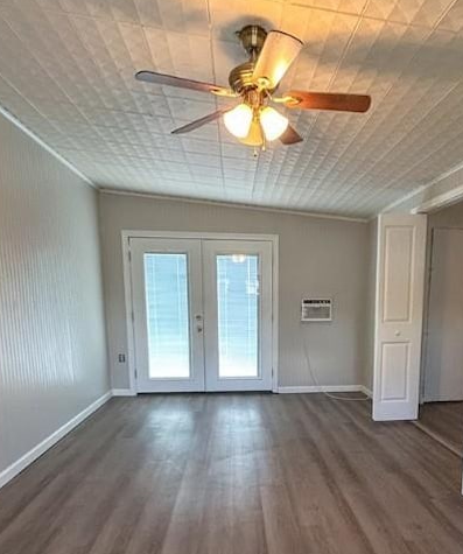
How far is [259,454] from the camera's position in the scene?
3058 mm

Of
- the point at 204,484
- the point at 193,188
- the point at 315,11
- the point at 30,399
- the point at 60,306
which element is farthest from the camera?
the point at 193,188

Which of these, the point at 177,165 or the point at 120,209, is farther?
the point at 120,209

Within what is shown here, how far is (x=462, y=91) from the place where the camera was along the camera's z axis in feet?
6.93

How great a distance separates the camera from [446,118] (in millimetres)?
2411

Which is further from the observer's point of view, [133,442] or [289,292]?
[289,292]

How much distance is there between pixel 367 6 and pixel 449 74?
2.12 feet

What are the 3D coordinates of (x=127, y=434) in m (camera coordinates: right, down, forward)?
(-1.01, 1.58, 3.70)

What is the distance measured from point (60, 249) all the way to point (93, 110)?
1492mm

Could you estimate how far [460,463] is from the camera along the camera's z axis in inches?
106

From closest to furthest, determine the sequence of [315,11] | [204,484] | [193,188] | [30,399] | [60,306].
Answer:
[315,11] → [204,484] → [30,399] → [60,306] → [193,188]

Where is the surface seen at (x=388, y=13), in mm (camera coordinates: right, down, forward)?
(658, -1052, 1666)

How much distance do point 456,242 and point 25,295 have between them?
4.64 m

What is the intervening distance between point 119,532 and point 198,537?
0.47 metres

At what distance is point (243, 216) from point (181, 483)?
11.5ft

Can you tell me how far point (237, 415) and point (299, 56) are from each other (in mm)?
3405

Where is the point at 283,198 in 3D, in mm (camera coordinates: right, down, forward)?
(665, -887, 4716)

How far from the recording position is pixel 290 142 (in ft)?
7.59

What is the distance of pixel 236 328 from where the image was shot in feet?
16.9

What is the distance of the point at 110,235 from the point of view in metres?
5.24

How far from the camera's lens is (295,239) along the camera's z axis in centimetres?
523

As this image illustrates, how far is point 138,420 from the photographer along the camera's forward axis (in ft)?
13.5
